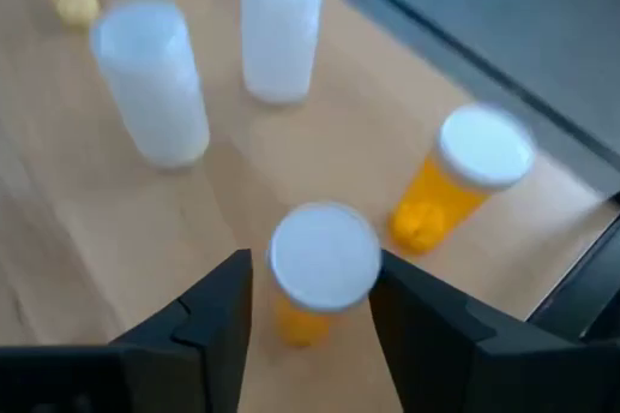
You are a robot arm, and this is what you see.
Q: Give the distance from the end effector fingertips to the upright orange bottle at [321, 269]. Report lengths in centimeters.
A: 2.0 cm
